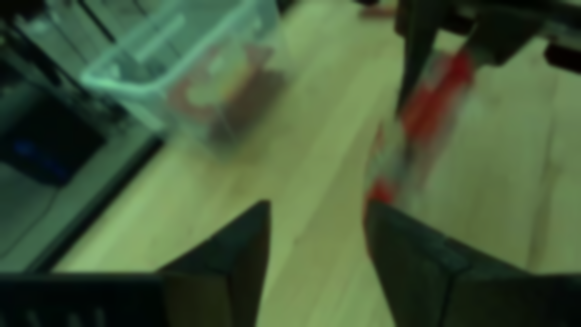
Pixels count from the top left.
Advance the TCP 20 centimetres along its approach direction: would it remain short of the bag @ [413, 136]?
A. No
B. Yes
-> A. No
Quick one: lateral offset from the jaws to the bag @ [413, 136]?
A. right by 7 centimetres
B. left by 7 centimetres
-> A. right by 7 centimetres
